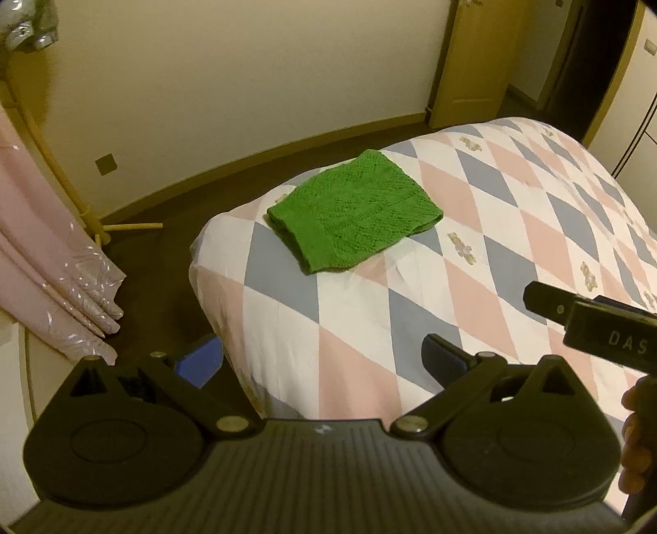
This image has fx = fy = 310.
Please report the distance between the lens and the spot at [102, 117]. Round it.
88 centimetres
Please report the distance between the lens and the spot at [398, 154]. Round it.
73 centimetres
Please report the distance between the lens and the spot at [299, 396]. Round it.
40 centimetres
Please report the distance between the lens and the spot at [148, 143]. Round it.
111 centimetres
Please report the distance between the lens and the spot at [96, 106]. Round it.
83 centimetres
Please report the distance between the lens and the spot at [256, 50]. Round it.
104 centimetres
